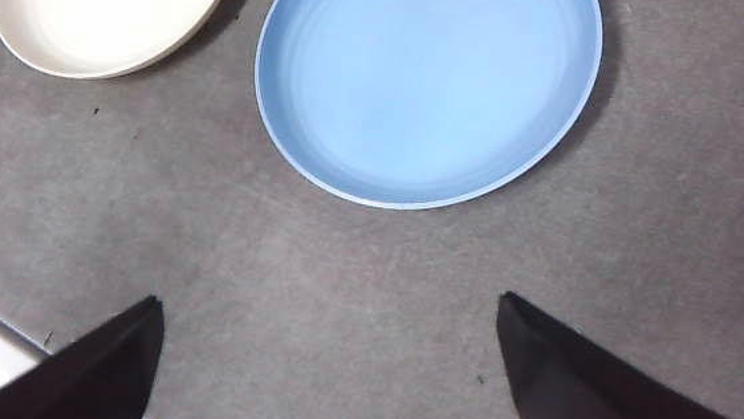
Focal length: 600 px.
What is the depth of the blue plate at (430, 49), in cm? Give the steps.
True span ≈ 19.8 cm
Edge pixels: (256, 55), (600, 55)
Span in the image = 600 - 256 = 344 px
Distance from the camera = focal length · true span / span in the image = 600 · 19.8 / 344 = 34.5 cm
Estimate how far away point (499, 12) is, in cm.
36.2
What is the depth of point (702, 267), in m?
0.291
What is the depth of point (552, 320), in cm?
10.8
